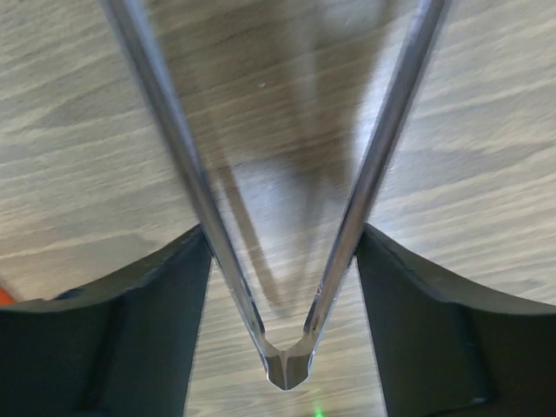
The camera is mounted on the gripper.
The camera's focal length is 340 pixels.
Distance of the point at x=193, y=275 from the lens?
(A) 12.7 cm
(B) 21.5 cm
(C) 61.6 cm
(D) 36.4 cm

A

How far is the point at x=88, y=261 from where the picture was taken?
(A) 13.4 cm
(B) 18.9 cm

B

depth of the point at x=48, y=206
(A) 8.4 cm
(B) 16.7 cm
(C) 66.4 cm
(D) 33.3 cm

B

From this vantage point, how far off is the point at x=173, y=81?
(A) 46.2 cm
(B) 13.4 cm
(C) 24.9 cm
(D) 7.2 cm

B

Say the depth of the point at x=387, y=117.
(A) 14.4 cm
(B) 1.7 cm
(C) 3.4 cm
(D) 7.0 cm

A

